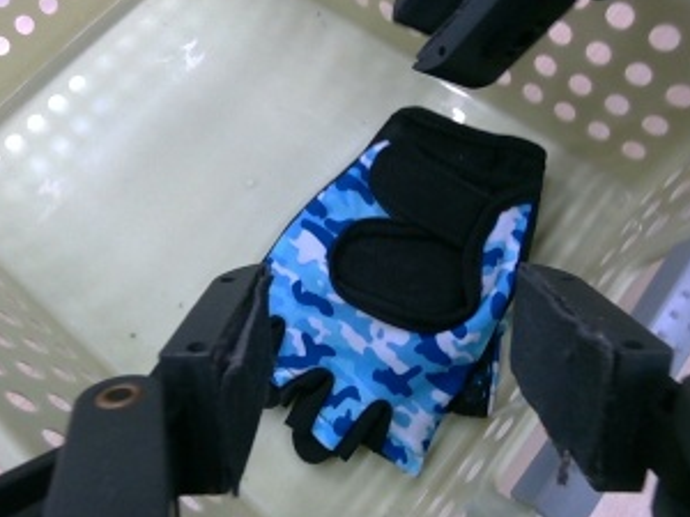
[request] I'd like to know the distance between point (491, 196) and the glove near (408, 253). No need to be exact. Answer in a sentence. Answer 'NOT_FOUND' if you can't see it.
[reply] The actual distance between point (491, 196) and the glove near (408, 253) is close to 4 cm.
